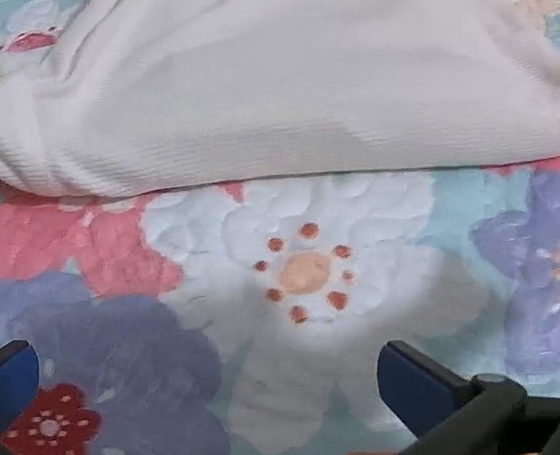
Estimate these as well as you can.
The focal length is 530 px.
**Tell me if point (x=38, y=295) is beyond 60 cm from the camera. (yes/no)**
no

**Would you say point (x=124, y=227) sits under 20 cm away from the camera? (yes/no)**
no

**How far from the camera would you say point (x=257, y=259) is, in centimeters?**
About 25.8 cm from the camera.

